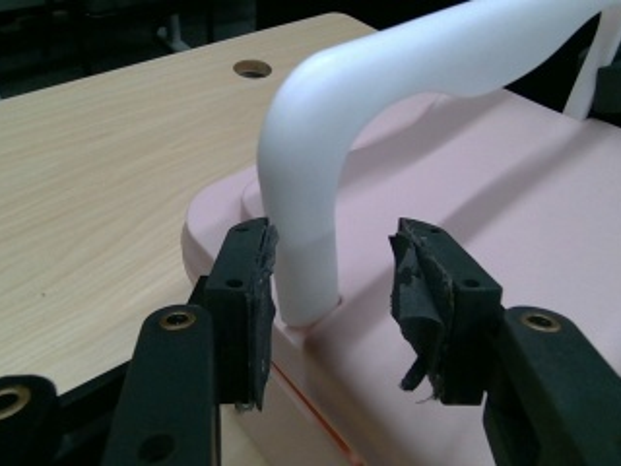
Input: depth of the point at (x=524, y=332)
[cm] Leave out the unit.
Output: 6.8
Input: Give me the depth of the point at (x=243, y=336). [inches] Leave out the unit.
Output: 3.0
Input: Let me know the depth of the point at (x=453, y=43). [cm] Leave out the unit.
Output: 12.3
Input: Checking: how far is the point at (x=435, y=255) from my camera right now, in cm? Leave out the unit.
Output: 8.7
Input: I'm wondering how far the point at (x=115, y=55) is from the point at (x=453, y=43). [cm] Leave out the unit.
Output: 197.8
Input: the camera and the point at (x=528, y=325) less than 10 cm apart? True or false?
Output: True.
